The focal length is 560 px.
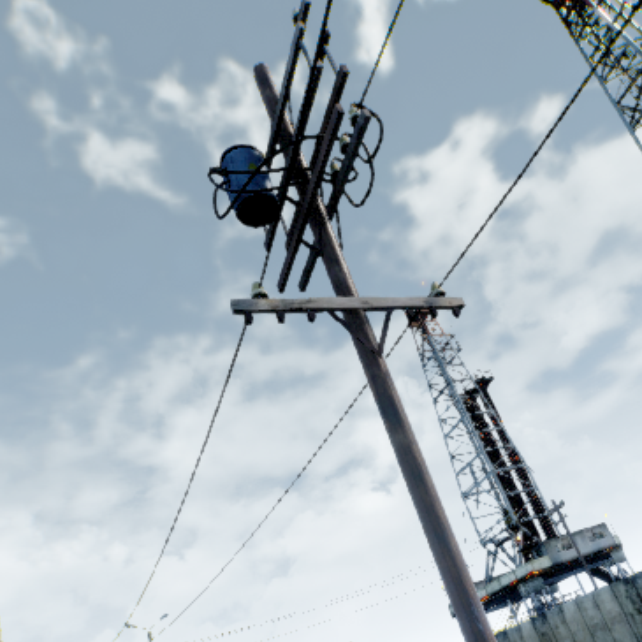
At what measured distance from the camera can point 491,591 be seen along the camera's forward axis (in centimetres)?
4135

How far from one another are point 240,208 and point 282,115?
112 centimetres

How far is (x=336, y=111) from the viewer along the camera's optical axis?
5161 millimetres

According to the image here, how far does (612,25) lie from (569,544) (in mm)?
34408

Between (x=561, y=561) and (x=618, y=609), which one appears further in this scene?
(x=561, y=561)

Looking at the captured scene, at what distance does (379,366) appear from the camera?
16.0 feet

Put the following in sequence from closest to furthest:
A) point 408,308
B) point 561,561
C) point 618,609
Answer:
point 408,308
point 618,609
point 561,561

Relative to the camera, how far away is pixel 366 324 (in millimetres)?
5153

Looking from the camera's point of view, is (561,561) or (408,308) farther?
(561,561)

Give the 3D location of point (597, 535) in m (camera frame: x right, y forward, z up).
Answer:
(21.80, 40.11, -16.87)

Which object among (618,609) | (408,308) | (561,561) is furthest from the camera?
(561,561)

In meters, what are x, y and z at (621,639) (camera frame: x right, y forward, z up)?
(12.55, 20.66, -13.26)

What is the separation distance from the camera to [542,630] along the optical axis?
24.9 meters

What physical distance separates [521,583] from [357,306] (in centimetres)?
4118

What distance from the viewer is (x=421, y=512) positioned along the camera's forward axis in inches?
163

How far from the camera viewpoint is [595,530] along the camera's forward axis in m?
40.6

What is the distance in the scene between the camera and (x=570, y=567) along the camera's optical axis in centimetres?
4128

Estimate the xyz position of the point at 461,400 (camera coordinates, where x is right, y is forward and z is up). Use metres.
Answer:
(14.19, 53.69, -7.96)

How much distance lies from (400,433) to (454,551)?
1025 mm

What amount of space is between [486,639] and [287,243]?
508cm

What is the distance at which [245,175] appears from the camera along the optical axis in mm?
6559

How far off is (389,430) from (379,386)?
41 cm
